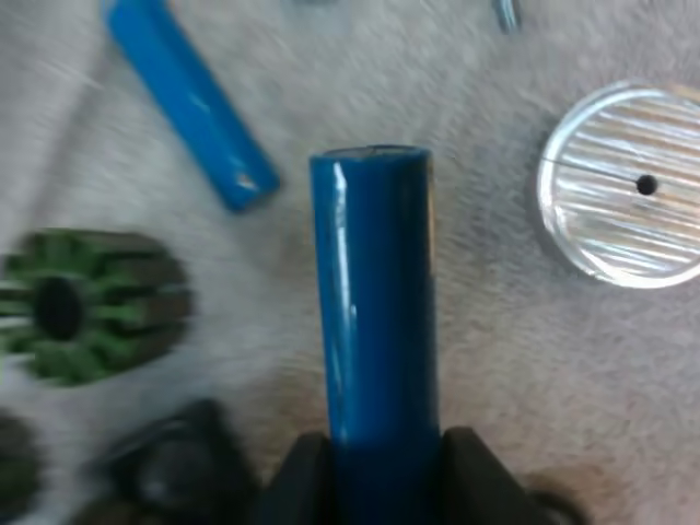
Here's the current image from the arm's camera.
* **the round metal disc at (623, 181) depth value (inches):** 6.3
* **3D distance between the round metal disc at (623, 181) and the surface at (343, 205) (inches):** 4.1
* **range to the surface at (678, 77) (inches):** 7.2
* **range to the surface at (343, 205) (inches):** 3.1
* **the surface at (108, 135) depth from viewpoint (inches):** 8.0
